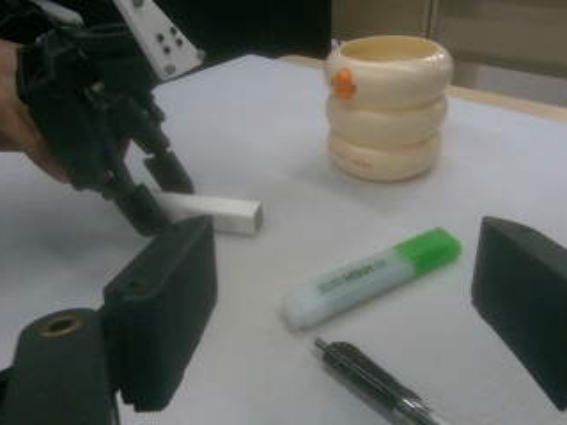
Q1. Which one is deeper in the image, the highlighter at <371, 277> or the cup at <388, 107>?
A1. The cup.

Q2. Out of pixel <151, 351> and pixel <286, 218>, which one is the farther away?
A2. Pixel <286, 218>.

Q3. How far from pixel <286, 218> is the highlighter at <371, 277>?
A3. Around 9.7 centimeters.

